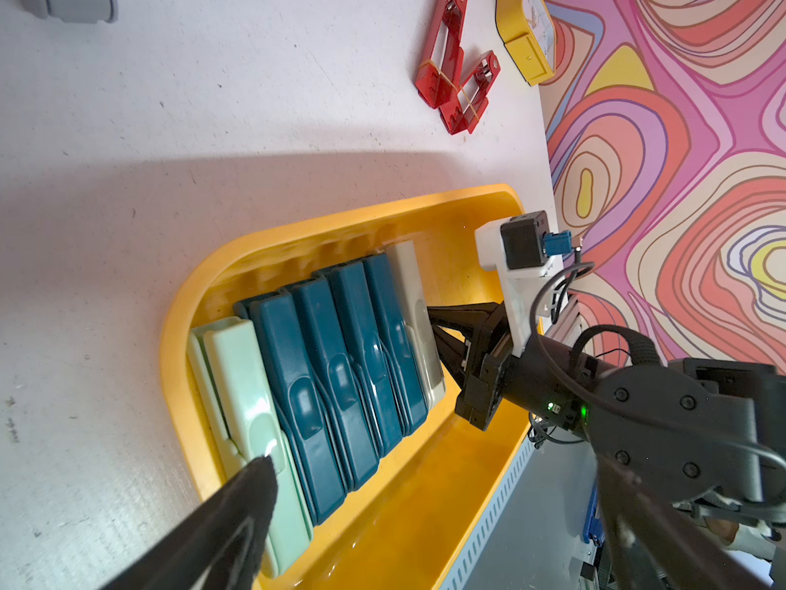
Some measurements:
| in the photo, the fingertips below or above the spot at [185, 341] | below |
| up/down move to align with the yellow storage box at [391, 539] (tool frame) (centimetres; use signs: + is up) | -18.7 |
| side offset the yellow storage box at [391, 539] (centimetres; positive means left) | 3.0 |
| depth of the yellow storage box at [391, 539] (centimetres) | 25.4 |
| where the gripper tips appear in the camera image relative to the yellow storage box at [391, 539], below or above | above |
